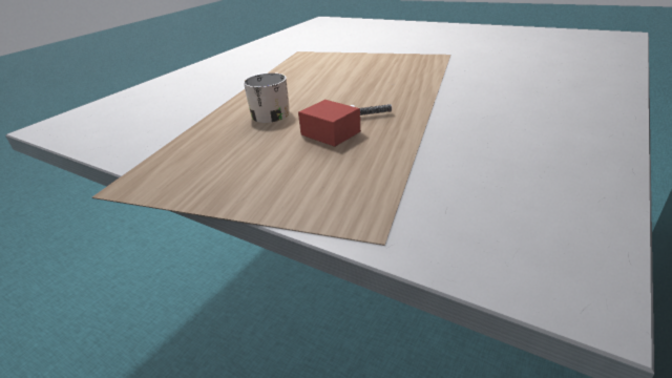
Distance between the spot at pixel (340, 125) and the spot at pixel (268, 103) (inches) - 5 inches
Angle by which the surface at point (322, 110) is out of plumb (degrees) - 90 degrees
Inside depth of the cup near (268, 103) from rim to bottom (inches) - 2 inches
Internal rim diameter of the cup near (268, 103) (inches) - 2 inches
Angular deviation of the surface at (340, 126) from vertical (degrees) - 1 degree
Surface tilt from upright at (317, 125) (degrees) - 0 degrees
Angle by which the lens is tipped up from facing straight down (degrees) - 57 degrees
